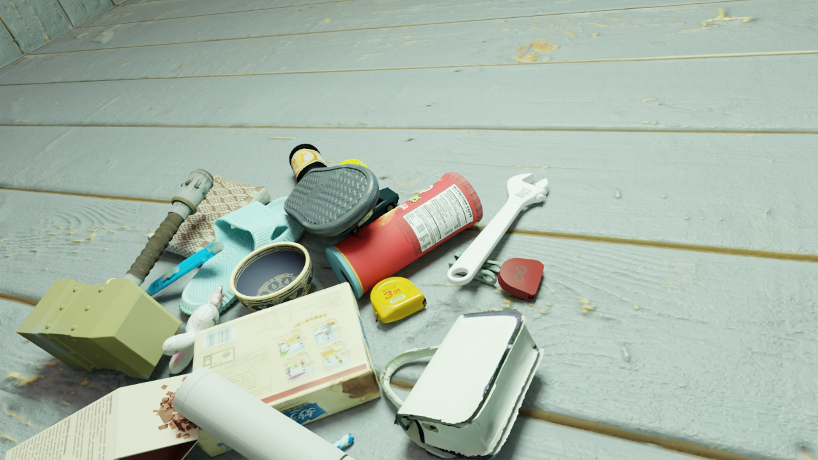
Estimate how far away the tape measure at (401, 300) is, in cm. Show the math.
Edges: (373, 310), (421, 291)
Actual span across the view: about 6.7 cm
Apparent span = sqrt((421 - 373)^2 + (310 - 291)^2) = 52 px
Focal length: about 590 px
Distance from the camera = focal length * actual span / apparent span = 590 * 6.7 / 52 = 76.0 cm
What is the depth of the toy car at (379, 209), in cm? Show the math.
Edges: (385, 187), (354, 232)
Actual span across the view: about 8.7 cm
Apparent span = sqrt((385 - 354)^2 + (232 - 187)^2) = 55 px
Distance from the camera = focal length * actual span / apparent span = 590 * 8.7 / 55 = 93.3 cm
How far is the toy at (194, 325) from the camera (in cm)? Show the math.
Edges: (223, 293), (164, 354)
Actual span across the view: about 11.3 cm
Apparent span = sqrt((223 - 164)^2 + (354 - 293)^2) = 85 px
Distance from the camera = focal length * actual span / apparent span = 590 * 11.3 / 85 = 78.4 cm
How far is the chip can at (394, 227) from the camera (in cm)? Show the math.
Edges: (338, 276), (475, 190)
Actual span across the view: about 22.7 cm
Apparent span = sqrt((475 - 338)^2 + (276 - 190)^2) = 162 px
Distance from the camera = focal length * actual span / apparent span = 590 * 22.7 / 162 = 82.7 cm
